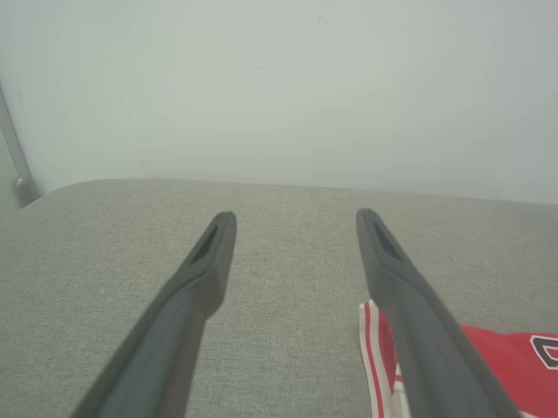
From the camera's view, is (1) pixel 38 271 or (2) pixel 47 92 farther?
(2) pixel 47 92

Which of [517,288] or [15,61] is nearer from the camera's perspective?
[517,288]

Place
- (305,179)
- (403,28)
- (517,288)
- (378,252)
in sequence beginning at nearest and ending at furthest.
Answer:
(378,252) → (517,288) → (403,28) → (305,179)

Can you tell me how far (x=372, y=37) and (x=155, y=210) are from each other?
0.493m

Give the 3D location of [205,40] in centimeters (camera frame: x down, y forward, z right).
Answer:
(-32.7, 58.9, -14.1)

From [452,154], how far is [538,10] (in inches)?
12.32

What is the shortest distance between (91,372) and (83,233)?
0.191m

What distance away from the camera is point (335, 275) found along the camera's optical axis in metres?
0.309

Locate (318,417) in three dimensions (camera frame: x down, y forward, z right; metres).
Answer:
(0.136, 0.200, 0.026)

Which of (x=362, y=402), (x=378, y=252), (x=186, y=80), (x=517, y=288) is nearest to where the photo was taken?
(x=378, y=252)

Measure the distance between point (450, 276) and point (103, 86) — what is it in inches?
28.54

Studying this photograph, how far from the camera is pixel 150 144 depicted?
2.357 ft

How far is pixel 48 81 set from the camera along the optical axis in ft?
2.172

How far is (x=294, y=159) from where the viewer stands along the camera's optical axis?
69.8 cm

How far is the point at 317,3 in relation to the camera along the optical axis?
21.11 inches

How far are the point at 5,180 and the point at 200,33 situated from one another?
0.560m

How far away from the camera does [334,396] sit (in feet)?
0.693

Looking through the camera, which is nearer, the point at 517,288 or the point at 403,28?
the point at 517,288

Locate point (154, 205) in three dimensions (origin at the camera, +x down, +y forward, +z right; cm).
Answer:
(-0.5, 43.1, -16.7)

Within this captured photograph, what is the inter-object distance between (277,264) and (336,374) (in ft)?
0.409

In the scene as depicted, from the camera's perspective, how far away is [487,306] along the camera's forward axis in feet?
0.895

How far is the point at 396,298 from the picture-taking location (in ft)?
0.233

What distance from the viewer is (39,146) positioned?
75.2cm
